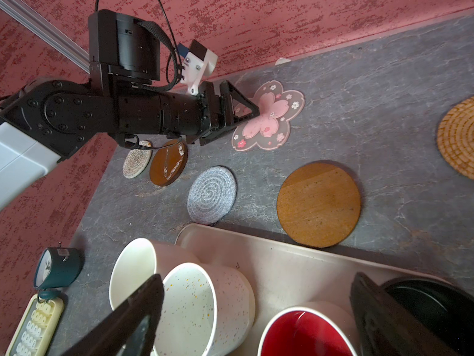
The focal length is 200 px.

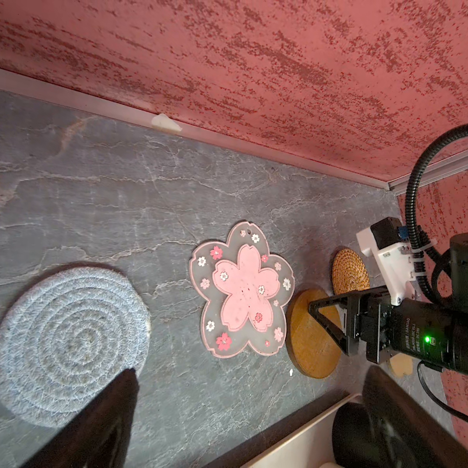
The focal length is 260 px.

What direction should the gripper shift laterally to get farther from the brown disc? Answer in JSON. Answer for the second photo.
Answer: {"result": "left"}
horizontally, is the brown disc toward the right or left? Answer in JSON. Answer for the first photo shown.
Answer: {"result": "right"}
